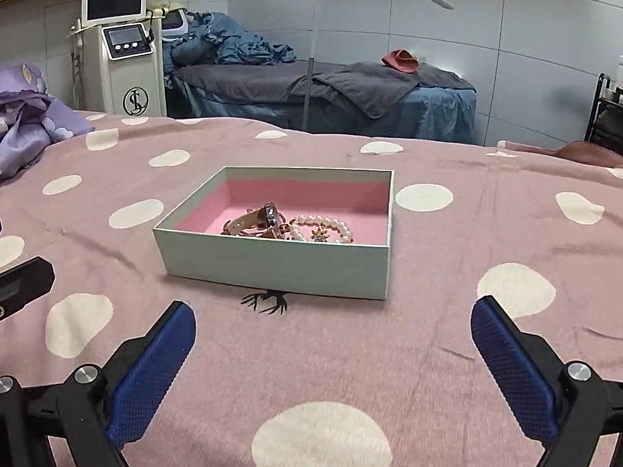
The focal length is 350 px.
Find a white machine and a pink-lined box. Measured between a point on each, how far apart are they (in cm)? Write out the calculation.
White machine: pixel (119, 42), depth ≈ 120.1 cm
Pink-lined box: pixel (194, 249), depth ≈ 26.4 cm
Difference across the image ≈ 112.4 cm
Depth difference = 120.1 − 26.4 = 93.7 cm
Total distance = √(difference across the image² + depth difference²) = √(112.4² + 93.7²) = 146.3 cm
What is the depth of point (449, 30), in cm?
136.0
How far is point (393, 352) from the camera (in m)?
0.203
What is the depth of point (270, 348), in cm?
21.2
